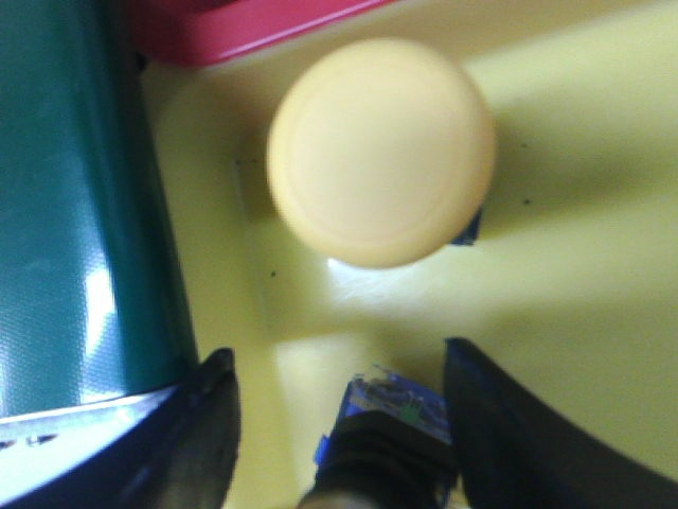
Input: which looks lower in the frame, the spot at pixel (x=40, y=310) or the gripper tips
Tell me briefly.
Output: In the frame, the gripper tips appear lower than the spot at pixel (x=40, y=310).
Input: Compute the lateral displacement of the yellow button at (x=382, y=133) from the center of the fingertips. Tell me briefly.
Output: 0.5 centimetres right, approximately.
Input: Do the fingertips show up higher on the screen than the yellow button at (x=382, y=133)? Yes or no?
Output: No.
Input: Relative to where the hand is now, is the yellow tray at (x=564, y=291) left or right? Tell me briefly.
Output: Going by the photo, right.
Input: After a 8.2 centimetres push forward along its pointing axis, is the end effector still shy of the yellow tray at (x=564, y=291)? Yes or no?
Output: No.
